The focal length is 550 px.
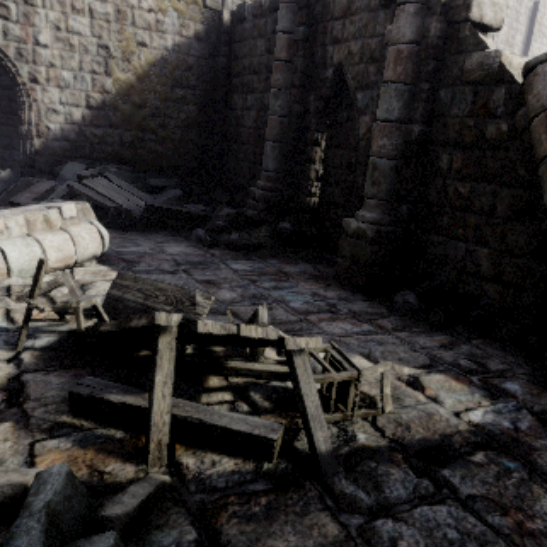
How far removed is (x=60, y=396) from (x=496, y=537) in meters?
3.88

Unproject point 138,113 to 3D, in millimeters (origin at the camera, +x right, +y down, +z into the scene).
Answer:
(-3953, -4753, 17130)

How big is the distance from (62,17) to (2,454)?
48.1 ft

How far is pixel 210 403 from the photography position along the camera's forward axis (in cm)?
520

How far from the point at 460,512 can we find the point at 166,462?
224 cm

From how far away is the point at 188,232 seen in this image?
13729mm

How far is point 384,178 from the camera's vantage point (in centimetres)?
958

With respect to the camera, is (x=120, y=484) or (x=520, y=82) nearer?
(x=120, y=484)

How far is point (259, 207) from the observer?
45.1 ft

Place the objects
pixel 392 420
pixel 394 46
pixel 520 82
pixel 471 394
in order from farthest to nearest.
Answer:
pixel 394 46, pixel 520 82, pixel 471 394, pixel 392 420

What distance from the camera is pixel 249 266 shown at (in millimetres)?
11037

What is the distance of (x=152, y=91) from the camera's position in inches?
674

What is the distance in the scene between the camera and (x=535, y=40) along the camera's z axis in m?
34.8

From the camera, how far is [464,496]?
3.98 metres

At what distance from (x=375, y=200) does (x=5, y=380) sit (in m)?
6.62

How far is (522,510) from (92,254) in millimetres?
8048

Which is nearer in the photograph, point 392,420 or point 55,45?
point 392,420

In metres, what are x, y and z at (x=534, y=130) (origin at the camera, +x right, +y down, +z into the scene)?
(3.39, -1.84, 6.90)

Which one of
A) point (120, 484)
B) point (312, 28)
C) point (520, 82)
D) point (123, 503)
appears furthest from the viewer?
point (312, 28)

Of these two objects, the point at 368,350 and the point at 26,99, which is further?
the point at 26,99

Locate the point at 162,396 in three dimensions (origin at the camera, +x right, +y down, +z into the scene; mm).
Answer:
(-832, 951, 4216)

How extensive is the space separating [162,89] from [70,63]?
256 centimetres

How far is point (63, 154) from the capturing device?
54.4 ft
